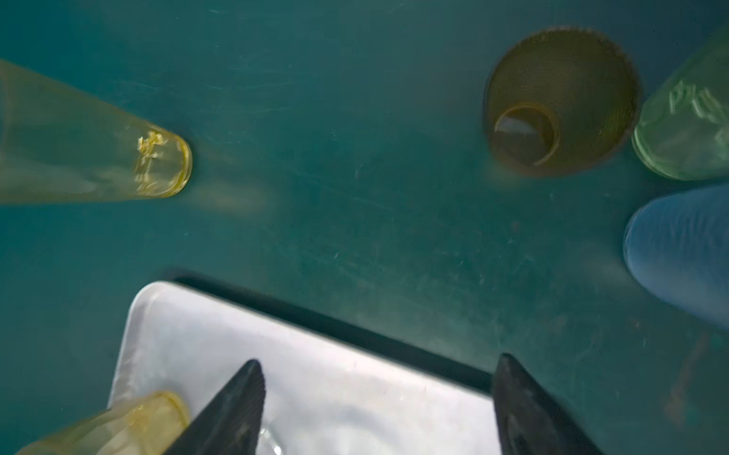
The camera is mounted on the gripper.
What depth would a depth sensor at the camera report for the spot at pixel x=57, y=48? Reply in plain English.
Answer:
Looking through the camera, the spot at pixel x=57, y=48 is about 35.3 cm away.
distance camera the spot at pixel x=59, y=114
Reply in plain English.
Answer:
The spot at pixel x=59, y=114 appears at a camera distance of 19.6 cm.
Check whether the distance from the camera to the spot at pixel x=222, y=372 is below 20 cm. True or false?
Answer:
False
